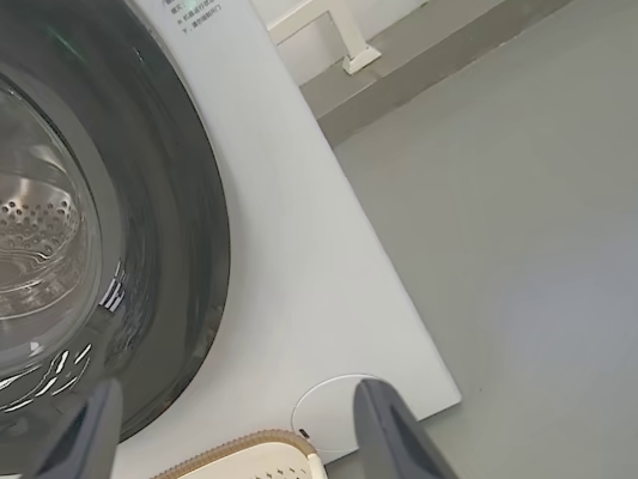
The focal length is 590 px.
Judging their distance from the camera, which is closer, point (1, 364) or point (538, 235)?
point (1, 364)

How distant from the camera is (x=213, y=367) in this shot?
1.685 ft

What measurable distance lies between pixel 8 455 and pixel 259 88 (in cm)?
37.1

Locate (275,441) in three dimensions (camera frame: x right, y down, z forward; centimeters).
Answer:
(-3.8, 18.0, 51.9)

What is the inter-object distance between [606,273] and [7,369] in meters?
0.606

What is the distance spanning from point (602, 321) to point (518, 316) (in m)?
0.082

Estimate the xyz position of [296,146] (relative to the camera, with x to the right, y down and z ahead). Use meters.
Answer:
(-0.017, -0.064, 0.430)

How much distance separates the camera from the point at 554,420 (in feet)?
1.858

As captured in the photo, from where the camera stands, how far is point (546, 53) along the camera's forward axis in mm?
1121

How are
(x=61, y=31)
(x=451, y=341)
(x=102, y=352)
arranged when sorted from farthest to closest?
1. (x=451, y=341)
2. (x=102, y=352)
3. (x=61, y=31)

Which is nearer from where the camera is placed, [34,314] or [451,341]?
[34,314]

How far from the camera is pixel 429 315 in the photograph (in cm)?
74.7

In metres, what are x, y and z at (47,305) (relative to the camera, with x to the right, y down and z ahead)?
(-0.230, 0.055, 0.476)

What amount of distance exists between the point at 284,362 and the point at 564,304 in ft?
1.059

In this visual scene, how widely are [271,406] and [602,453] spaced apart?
283mm

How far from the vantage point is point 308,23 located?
1249 mm

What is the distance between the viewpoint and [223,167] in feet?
1.396

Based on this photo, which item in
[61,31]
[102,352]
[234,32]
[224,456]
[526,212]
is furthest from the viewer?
[526,212]

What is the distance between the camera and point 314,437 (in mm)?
586

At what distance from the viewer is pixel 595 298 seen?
66.0 centimetres

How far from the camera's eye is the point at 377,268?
0.497 meters

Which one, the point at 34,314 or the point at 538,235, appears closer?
the point at 34,314

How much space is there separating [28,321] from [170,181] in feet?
0.721
